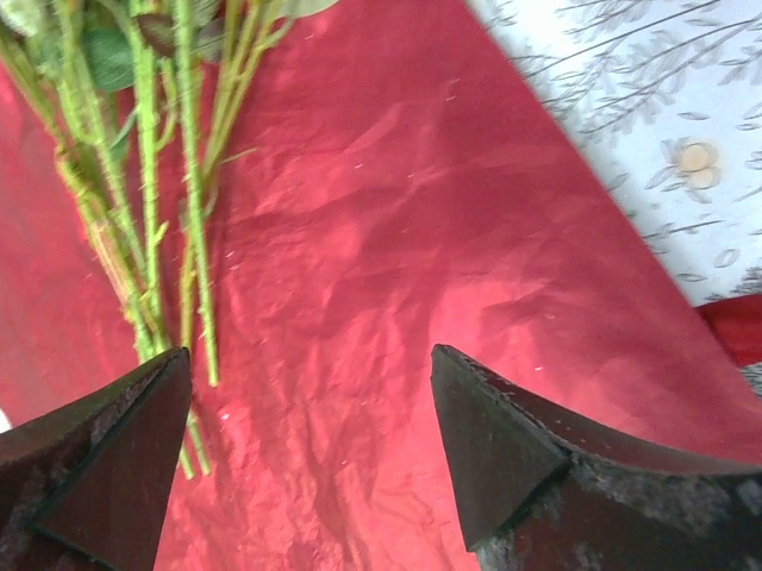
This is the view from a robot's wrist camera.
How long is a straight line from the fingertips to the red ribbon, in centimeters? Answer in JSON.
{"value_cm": 15.7}

